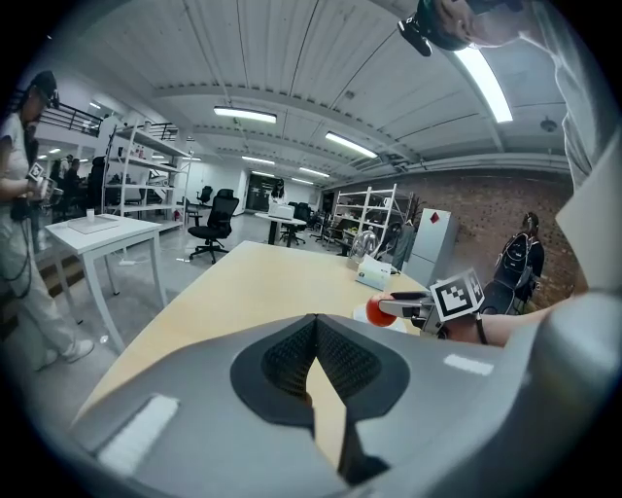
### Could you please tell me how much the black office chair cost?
I'm sorry, but the chair's price can't be determined from a photo.

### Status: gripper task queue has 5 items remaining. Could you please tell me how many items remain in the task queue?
5 items.

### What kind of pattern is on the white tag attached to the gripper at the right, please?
A black-and-white square marker pattern.

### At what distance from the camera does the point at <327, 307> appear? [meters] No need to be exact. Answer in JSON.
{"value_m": 0.4}

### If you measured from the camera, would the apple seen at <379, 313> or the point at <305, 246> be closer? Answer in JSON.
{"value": "apple seen at <379, 313>"}

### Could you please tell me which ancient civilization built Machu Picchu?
Machu Picchu was built by the Inca civilization.

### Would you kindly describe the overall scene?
This is a wide, fisheye view of a bright indoor workspace with tables, shelves, office chairs and a brick wall. A gripper fills the foreground in front of a light wooden table, where another gripper is by a round red object. Several people can be seen around the room.

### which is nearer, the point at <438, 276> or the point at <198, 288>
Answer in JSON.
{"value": "point at <198, 288>"}

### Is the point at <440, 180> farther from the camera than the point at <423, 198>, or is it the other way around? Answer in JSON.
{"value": "point at <423, 198>"}

